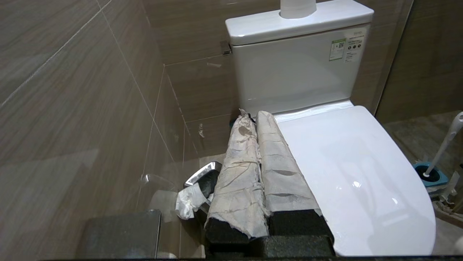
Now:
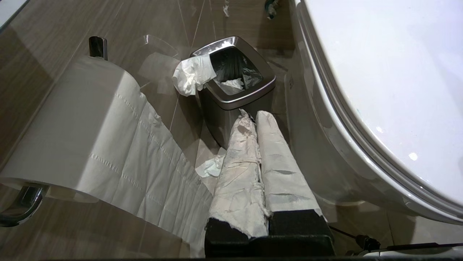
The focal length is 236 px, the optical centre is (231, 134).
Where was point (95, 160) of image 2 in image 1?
out of view
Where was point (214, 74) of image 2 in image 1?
[204, 198]
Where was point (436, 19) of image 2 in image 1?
[334, 139]
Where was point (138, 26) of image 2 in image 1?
[153, 194]
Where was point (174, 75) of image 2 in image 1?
[176, 207]
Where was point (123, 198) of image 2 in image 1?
out of view
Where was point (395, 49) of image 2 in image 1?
[315, 166]
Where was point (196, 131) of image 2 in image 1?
[197, 239]
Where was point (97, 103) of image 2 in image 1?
out of view
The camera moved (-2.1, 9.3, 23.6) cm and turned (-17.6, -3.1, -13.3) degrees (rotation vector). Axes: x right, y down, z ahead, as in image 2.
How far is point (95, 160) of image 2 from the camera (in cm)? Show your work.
Match in image 1: out of view, so can't triangulate
Depth: about 16.2 cm
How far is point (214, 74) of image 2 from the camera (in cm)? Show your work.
Match in image 1: (204, 198)
Lens distortion: small
Without the rotation = (204, 198) rotated by (17.6, 3.1, 13.3) degrees = (212, 118)
Parallax in y = 118 - 74 = 44 px
Pixels from centre = 118 - 134 = -16 px
Depth = (focal length * move down - pixels from centre * move ahead) / parallax = (236 * 9.3 - (-16) * 23.6) / 44 = (2194.8 - (-377.6)) / 44 = 2572.4 / 44 = 58.5 cm
